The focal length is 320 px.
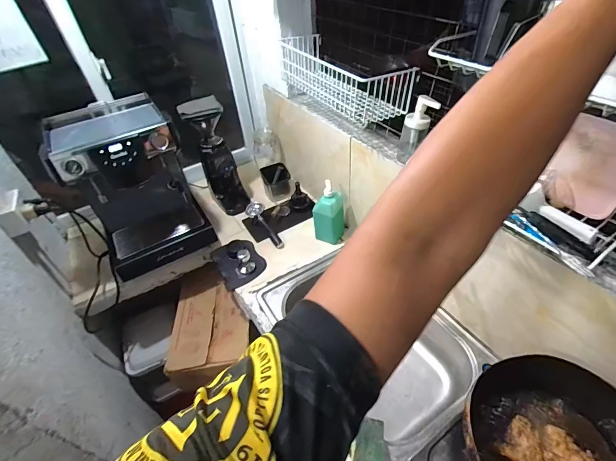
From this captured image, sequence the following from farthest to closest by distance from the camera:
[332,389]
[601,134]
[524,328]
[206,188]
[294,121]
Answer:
[206,188] → [294,121] → [524,328] → [601,134] → [332,389]

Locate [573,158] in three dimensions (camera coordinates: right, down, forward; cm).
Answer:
(46.5, -12.6, 56.8)

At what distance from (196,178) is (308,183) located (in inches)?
21.33

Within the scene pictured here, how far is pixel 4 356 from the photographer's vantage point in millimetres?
621

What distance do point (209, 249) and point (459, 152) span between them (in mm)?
1152

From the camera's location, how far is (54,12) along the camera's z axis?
117.6cm

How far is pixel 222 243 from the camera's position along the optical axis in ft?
4.064

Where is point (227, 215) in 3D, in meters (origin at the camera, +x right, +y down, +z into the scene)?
(-0.334, -0.062, 1.342)

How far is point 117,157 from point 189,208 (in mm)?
316

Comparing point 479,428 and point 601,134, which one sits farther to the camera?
point 479,428

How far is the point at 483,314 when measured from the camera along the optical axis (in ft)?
2.705

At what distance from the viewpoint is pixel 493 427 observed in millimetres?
575

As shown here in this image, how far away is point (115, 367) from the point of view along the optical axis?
1203 millimetres

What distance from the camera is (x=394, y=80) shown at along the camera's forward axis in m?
0.789

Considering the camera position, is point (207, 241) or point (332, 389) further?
point (207, 241)

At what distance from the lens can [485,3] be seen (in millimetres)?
528

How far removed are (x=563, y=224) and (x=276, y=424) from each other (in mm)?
601

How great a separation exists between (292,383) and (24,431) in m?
0.754

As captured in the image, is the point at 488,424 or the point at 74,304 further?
the point at 74,304

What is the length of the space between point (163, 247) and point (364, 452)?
87.7cm

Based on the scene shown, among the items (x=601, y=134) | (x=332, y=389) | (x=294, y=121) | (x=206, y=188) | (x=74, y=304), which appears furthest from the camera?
(x=206, y=188)

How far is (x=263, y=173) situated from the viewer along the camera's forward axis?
55.28 inches

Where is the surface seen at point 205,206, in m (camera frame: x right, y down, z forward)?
(-0.489, -0.116, 1.552)
